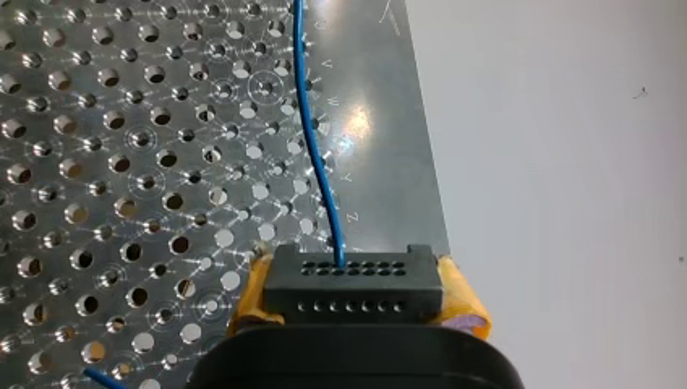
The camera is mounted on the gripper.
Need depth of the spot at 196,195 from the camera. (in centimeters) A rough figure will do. It's 23 centimeters away.
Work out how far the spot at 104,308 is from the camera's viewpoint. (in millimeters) That's 211 millimeters.
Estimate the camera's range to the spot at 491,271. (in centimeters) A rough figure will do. About 26 centimeters from the camera.
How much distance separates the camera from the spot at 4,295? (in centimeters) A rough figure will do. 20 centimeters, roughly.
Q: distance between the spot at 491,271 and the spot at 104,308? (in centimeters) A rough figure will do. Roughly 19 centimeters in a straight line.
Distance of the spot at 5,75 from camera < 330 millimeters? Yes.
